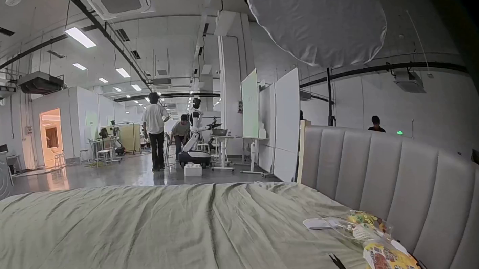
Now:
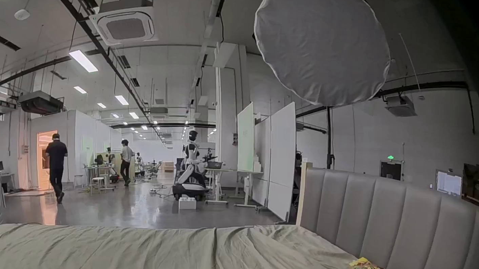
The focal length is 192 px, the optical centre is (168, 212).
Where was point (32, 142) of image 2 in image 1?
[35, 122]
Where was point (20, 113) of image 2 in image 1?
[21, 95]
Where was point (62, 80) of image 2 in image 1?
[61, 59]
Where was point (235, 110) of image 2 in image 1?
[240, 78]
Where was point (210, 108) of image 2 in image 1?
[214, 77]
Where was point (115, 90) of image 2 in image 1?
[116, 64]
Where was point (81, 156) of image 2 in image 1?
[85, 131]
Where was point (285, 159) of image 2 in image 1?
[290, 126]
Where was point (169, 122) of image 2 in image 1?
[173, 93]
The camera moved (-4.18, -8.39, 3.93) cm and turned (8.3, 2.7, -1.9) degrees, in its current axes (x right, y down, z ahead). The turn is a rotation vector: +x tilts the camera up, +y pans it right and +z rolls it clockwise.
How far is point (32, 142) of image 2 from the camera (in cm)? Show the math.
In image 1: (35, 122)
Lens distortion: too large to triangulate
Depth by eye ≈ 612.3 cm
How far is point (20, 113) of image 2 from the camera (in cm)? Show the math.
In image 1: (21, 95)
Lens distortion: too large to triangulate
Depth by eye ≈ 536.5 cm
